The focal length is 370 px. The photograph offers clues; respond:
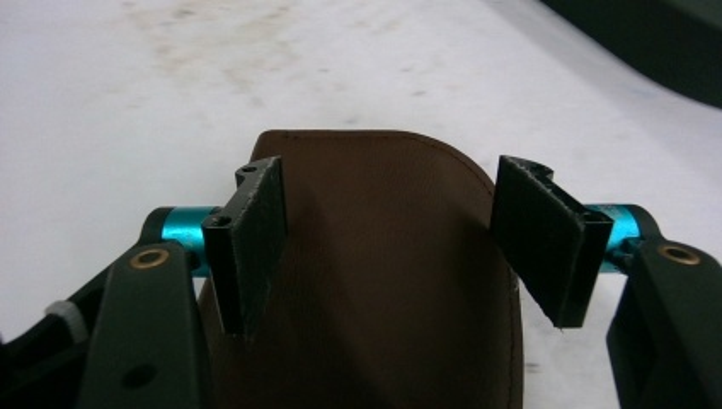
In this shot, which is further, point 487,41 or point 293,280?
point 487,41

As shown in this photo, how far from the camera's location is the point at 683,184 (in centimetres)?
14.1

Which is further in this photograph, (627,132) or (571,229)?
(627,132)

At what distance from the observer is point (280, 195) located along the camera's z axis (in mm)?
103

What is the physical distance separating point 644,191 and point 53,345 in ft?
0.590

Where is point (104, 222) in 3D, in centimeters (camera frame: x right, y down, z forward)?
(-9.3, 0.7, 13.4)

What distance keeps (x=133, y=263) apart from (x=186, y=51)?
141 millimetres

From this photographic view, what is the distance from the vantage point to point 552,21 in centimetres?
18.3

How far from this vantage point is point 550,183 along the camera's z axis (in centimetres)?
8.7

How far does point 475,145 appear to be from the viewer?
0.149 m

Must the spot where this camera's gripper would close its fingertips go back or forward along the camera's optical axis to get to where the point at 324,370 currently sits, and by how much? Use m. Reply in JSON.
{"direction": "back", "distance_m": 0.017}

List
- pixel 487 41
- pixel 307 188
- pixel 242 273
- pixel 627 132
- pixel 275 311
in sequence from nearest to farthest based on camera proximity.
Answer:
pixel 242 273
pixel 275 311
pixel 307 188
pixel 627 132
pixel 487 41

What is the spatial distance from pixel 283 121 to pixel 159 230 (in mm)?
86

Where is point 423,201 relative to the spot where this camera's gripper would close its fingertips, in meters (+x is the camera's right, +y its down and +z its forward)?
(0.012, -0.007, 0.009)

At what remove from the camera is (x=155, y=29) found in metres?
0.181

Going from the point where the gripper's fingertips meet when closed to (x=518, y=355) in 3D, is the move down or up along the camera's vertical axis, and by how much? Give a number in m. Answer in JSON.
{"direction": "down", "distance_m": 0.033}

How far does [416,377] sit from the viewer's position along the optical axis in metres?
0.094

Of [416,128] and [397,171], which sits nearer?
[397,171]

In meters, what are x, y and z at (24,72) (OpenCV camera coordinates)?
(-0.154, -0.060, 0.168)

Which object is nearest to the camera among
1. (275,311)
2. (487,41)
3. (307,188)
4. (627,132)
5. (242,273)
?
(242,273)

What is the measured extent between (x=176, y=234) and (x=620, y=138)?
166 mm

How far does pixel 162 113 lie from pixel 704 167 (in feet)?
0.725

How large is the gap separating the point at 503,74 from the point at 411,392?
139 mm

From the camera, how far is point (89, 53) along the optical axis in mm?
173

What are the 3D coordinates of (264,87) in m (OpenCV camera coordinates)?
(-0.042, -0.051, 0.163)

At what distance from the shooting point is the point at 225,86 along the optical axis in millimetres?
164

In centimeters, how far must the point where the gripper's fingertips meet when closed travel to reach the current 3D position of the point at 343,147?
4.0
